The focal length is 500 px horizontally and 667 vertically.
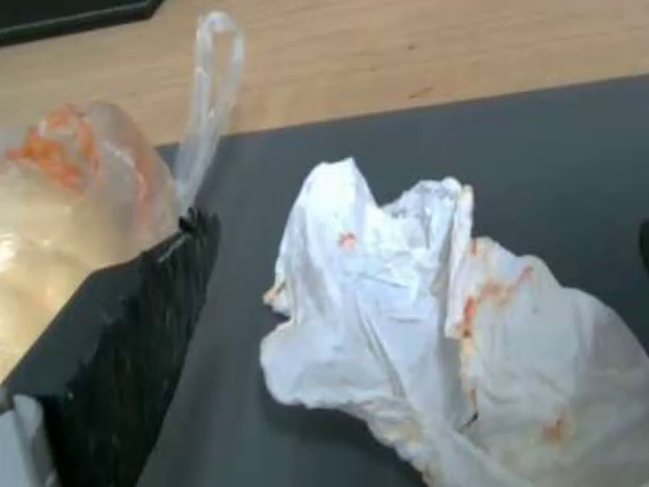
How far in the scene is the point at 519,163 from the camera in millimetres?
184

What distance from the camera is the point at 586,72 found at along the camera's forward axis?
0.213 meters

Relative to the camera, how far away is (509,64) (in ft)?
0.763

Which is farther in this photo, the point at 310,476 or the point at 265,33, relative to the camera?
the point at 265,33

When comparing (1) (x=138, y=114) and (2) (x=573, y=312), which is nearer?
(2) (x=573, y=312)

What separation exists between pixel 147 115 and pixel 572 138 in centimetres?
21.7

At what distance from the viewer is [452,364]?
0.403 ft

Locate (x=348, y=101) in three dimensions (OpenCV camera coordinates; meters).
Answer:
(0.012, -0.052, 0.245)

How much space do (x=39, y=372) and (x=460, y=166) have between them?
5.98 inches

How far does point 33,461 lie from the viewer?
6.9 cm

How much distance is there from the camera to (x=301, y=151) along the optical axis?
224mm

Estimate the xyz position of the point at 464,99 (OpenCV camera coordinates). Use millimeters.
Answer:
(64, -49, 222)

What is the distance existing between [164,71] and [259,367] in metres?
0.206

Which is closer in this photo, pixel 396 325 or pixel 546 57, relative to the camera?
pixel 396 325

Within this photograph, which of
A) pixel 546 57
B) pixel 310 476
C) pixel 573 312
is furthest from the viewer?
pixel 546 57

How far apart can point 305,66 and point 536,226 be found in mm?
157

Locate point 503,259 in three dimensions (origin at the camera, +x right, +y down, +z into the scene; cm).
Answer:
(5.1, 0.3, 13.7)

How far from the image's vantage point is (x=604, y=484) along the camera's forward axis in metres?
0.096

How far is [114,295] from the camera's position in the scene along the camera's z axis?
0.092 metres

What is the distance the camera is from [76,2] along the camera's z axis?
0.384 metres

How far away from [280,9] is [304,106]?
4.41 inches

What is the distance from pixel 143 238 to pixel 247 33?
7.31 inches

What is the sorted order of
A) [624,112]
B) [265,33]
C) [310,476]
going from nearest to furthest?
[310,476] < [624,112] < [265,33]
